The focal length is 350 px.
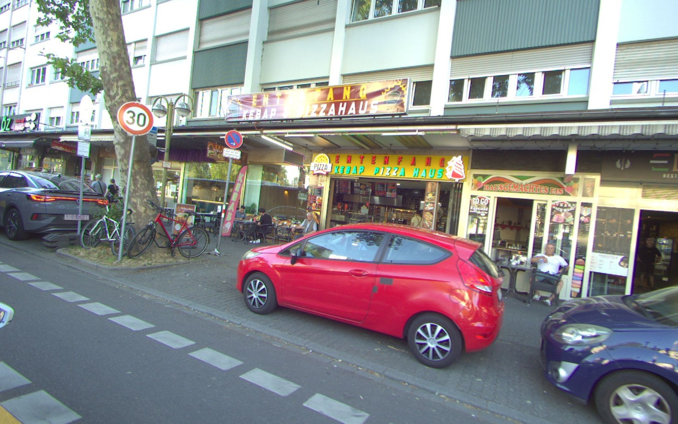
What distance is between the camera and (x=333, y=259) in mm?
4786

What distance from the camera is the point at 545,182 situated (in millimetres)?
8364

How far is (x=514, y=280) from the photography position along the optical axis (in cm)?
757

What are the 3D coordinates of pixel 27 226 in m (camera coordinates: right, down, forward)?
(-7.04, 0.10, 7.84)

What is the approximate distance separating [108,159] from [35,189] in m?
12.0

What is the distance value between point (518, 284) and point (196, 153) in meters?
12.7

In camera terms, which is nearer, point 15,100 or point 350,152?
point 350,152

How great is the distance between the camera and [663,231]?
15.5 meters

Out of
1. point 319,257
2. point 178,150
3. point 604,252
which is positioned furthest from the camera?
point 178,150

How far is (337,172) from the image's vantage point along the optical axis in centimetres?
1110

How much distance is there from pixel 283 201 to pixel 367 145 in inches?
216

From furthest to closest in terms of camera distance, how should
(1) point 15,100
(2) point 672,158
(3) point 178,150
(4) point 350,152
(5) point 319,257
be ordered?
(1) point 15,100
(3) point 178,150
(4) point 350,152
(2) point 672,158
(5) point 319,257

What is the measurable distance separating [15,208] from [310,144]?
24.9ft

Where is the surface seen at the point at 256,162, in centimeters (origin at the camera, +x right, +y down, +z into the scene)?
(-316, -211, 1303)

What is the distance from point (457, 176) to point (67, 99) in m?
22.2

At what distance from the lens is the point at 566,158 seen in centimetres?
808

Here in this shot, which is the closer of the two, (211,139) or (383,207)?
(211,139)

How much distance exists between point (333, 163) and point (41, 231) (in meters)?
7.64

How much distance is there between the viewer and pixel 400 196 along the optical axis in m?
16.0

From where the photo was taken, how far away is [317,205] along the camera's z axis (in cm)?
1152

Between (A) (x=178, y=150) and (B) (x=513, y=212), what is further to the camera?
(A) (x=178, y=150)

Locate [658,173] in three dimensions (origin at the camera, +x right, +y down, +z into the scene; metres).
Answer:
(6.66, -0.97, 7.30)

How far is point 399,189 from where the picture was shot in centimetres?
1641
